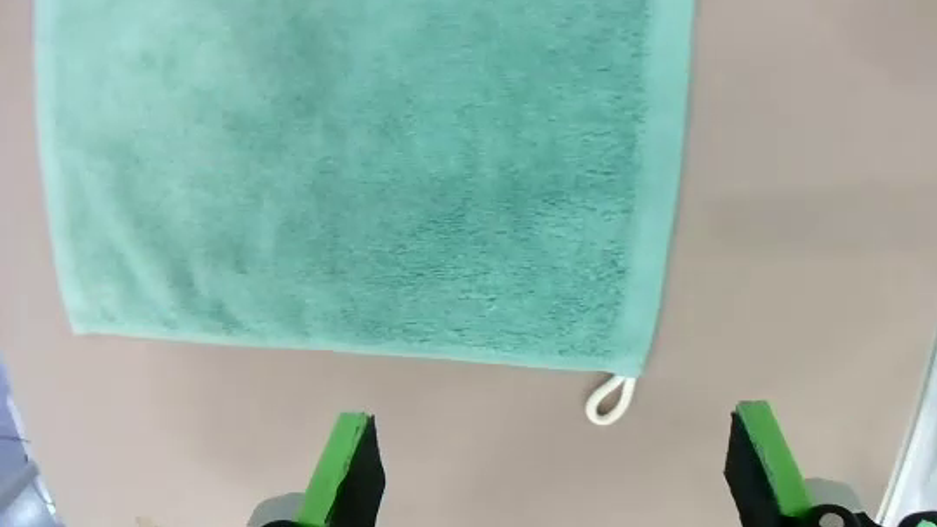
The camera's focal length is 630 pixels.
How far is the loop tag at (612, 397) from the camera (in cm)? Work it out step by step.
True span ≈ 3.3 cm
Edges: (589, 421), (634, 377)
Apparent span = sqrt((634 - 589)^2 + (421 - 377)^2) = 63 px
Distance from the camera = focal length * true span / apparent span = 630 * 3.3 / 63 = 33.0 cm
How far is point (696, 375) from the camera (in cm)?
30.7
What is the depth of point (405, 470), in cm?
32.6
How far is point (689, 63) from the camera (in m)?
0.262
